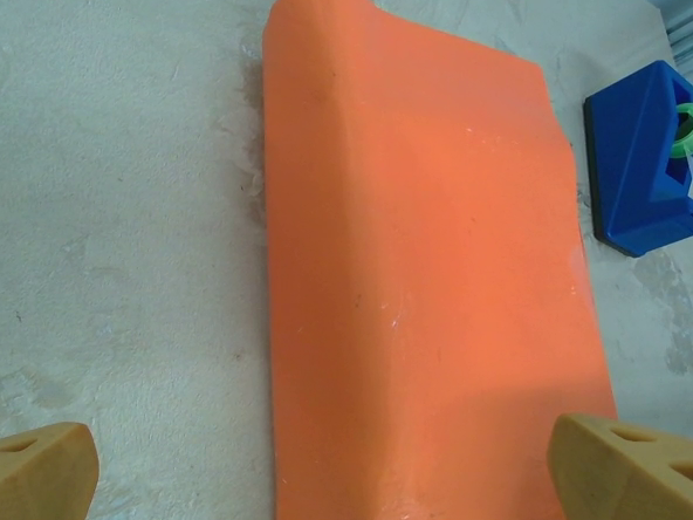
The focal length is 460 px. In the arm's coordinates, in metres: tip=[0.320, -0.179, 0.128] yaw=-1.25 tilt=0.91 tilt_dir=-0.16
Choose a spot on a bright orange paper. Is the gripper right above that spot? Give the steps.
Bright orange paper: pixel (437, 334)
Where the gripper would land: (173, 429)
Error right in the picture: about 0.075 m
Error up in the picture: about 0.035 m
Picture right, in the arm's axes = (cos(yaw), sin(yaw)) = (cos(-1.25), sin(-1.25)) = (0.315, -0.949)
Picture up, in the arm's axes = (-sin(yaw), cos(yaw)) = (0.949, 0.315)
Move = error right * picture right + error up * picture up = 0.075 * (0.315, -0.949) + 0.035 * (0.949, 0.315) = (0.057, -0.060) m
New position = tip + move = (0.320, -0.179) + (0.057, -0.060) = (0.377, -0.239) m
Length of the move = sqrt(0.057^2 + (-0.060)^2) = 0.083 m
Lined up (within 0.02 m)? 0.083 >= 0.02, so no
